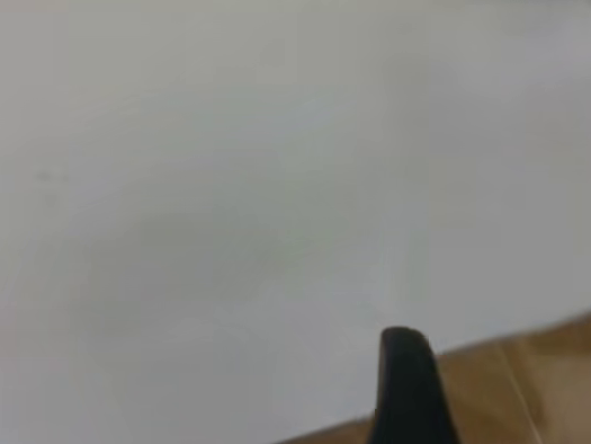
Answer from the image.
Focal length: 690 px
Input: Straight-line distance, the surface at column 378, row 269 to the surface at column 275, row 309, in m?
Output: 0.08 m
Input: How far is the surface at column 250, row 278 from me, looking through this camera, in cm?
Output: 50 cm
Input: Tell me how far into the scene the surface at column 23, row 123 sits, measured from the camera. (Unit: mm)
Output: 545 mm
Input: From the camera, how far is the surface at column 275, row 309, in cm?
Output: 49 cm
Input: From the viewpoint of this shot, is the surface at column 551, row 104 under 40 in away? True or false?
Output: True
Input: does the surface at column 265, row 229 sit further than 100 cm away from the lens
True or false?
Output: False
